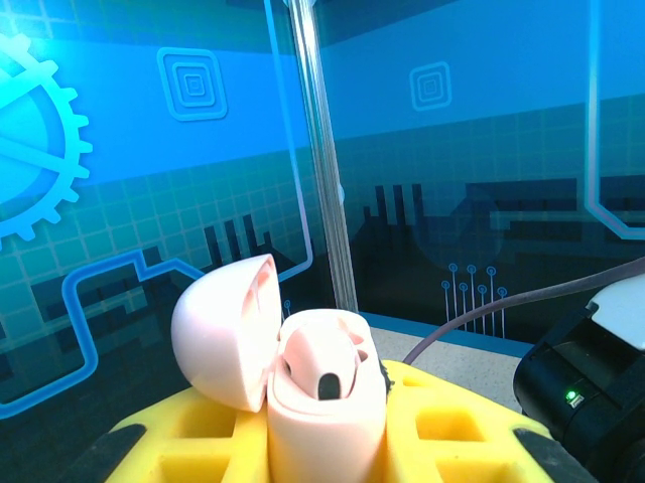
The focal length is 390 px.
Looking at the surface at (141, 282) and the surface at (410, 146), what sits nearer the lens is the surface at (141, 282).
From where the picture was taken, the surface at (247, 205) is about seventy-five centimetres away.
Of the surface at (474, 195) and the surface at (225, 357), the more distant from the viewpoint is the surface at (474, 195).
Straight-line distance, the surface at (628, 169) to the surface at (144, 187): seventy-one centimetres.
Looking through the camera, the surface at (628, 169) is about fifty-five centimetres away.
